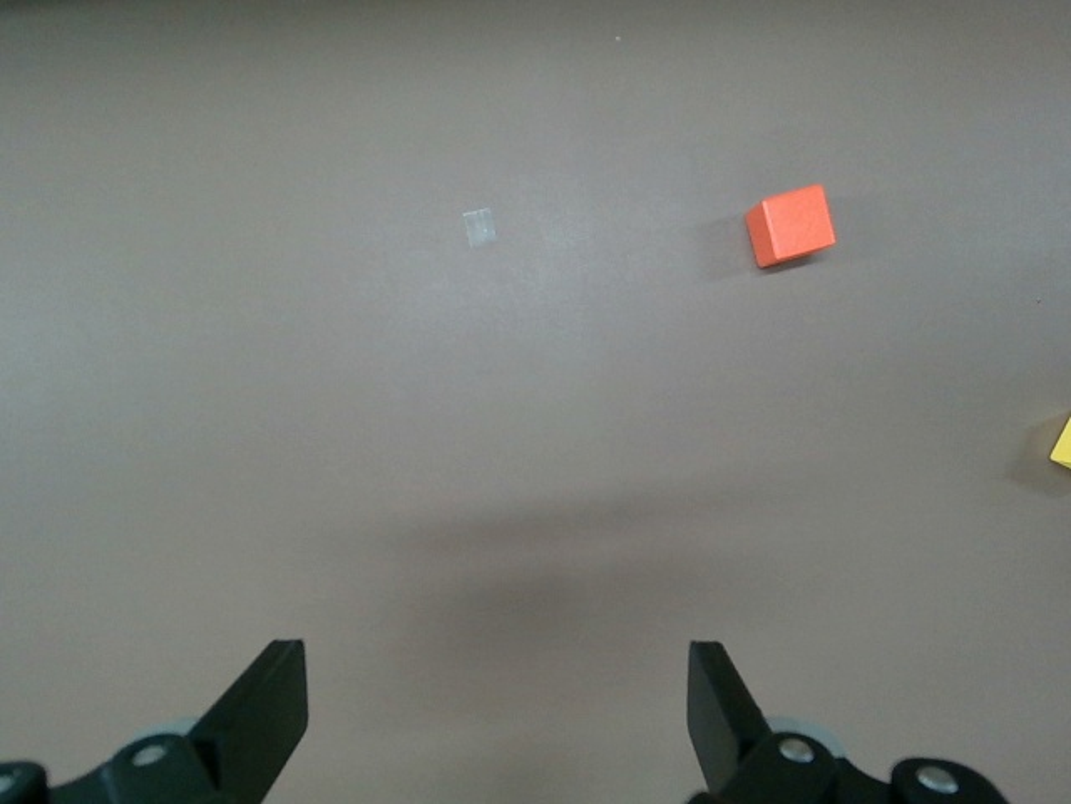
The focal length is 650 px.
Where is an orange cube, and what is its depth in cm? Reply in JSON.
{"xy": [790, 225], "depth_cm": 51.1}
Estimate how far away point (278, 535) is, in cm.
58.4
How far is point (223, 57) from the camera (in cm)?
55.2
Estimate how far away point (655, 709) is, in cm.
59.0
